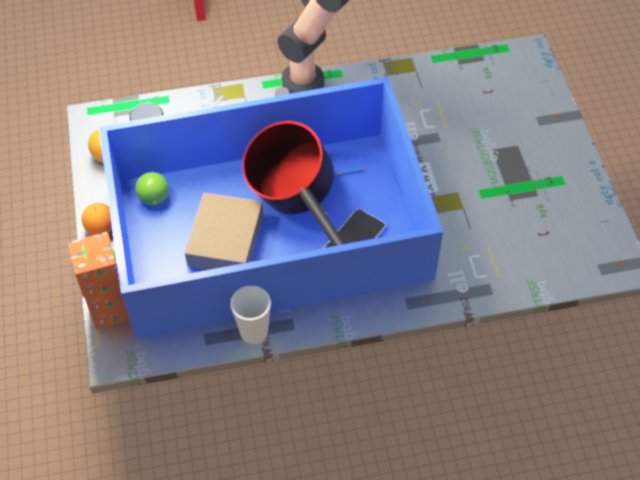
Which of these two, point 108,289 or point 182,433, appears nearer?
point 108,289

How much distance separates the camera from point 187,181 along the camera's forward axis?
2195 mm

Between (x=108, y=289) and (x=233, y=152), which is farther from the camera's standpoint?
(x=233, y=152)

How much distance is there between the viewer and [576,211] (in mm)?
2149

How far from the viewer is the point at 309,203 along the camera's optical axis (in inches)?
79.38

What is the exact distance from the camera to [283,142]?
2175 mm

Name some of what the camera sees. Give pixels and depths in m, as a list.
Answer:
- pot (289, 170): 2.167 m
- cup (251, 307): 1.966 m

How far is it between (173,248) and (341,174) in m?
0.392

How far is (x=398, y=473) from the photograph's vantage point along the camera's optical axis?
247.1cm

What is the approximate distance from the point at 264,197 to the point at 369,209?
9.20 inches

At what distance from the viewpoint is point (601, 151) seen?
3.024m

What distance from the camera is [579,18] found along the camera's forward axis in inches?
131.28

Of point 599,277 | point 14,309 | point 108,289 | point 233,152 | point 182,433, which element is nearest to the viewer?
point 108,289

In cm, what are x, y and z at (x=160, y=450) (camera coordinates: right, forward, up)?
(-38.9, 250.8, -51.3)

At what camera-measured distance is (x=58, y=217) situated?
2.902 metres

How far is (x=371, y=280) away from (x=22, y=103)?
1602 millimetres

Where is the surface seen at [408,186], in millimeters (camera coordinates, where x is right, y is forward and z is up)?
(179, 2078, 108)

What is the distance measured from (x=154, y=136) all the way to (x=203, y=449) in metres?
0.829
